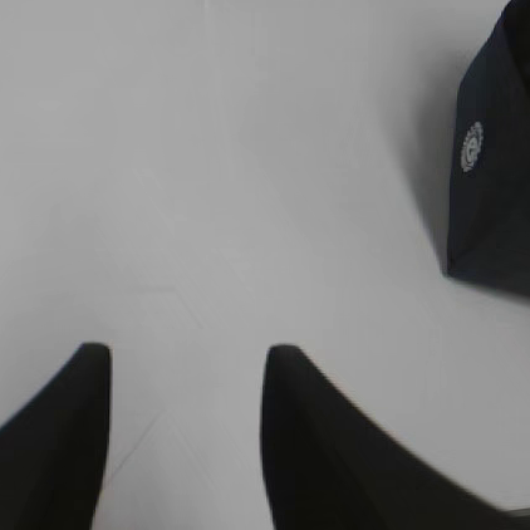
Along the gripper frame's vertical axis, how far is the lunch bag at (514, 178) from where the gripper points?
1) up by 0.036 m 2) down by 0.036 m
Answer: 2
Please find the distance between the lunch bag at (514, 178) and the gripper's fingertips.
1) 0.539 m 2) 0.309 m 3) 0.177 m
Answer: 2
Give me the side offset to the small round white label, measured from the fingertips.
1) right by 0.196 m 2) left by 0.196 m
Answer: 1
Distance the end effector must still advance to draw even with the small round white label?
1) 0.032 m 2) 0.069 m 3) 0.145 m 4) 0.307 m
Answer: 4
